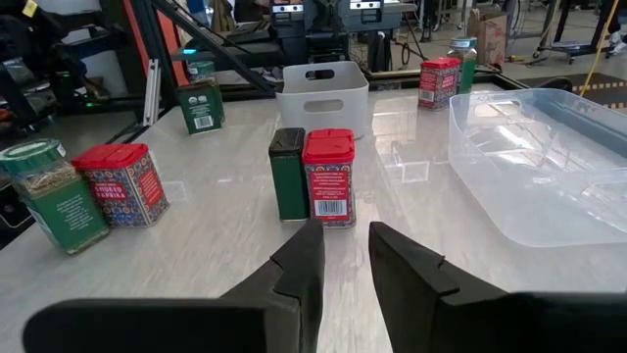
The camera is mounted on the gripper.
To put the jar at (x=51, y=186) at the image centre by turning the camera, should the camera turn left or right? Answer: Left
Is there more horizontal room between the glossy green plastic lid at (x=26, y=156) and the left edge of the photo than between it and the right edge? Answer: No
